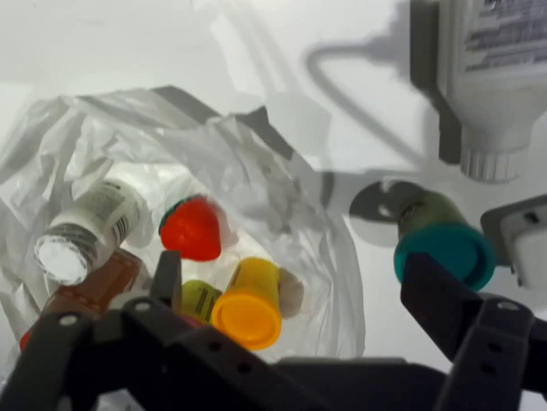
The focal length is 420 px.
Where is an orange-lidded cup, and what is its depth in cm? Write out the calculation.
Location: (244, 315)
Edges: (228, 287), (281, 318)
Apparent span = √((281 - 228)² + (318 - 287)²) = 61 px
Physical span ≈ 4.3 cm
Distance from the camera = focal length × physical span / apparent span = 420 × 4.3 / 61 = 29.6 cm
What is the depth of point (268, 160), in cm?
25.6
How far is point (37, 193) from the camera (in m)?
0.305
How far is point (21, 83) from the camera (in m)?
0.319
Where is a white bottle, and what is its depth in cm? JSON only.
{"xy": [88, 232], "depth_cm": 27.6}
